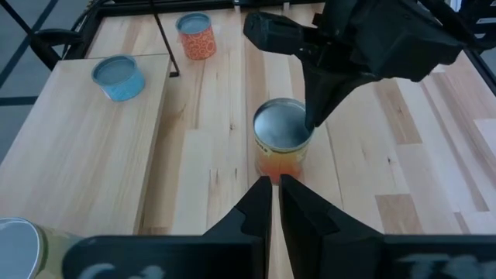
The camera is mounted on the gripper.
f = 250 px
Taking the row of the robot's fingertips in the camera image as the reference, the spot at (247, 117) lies above it.
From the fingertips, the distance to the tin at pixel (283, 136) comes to 18.1cm.
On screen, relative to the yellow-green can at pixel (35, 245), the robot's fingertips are higher.
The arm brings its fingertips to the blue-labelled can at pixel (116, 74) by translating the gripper 20.7cm to the left, 2.5cm up and 28.0cm forward.
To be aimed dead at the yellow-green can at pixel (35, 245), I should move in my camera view down.
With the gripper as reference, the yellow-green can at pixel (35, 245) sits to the left.
